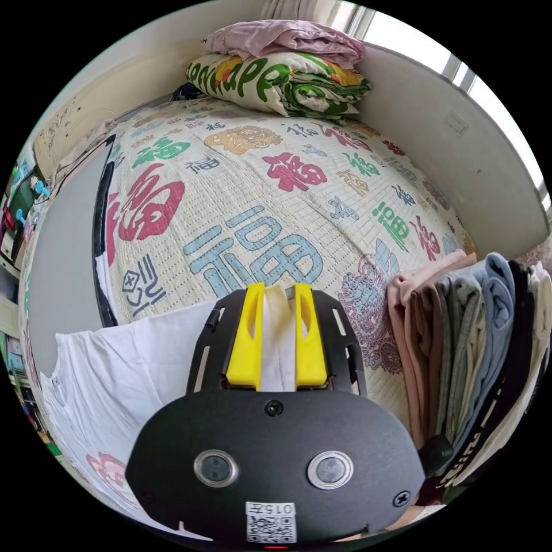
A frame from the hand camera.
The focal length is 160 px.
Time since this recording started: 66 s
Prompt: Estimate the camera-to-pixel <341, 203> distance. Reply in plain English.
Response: The depth is 31 cm.

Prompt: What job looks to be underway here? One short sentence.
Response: Someone is folding and sorting clothes on a bed using a gripper.

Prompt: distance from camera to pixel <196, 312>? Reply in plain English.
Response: 20 cm.

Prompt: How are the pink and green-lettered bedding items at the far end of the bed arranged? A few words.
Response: Folded and stacked

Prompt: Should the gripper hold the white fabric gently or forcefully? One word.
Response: Gently

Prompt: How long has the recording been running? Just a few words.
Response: 66 seconds

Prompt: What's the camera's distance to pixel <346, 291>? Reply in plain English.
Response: I'd estimate 24 cm.

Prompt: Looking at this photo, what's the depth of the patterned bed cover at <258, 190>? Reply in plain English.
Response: 29 cm.

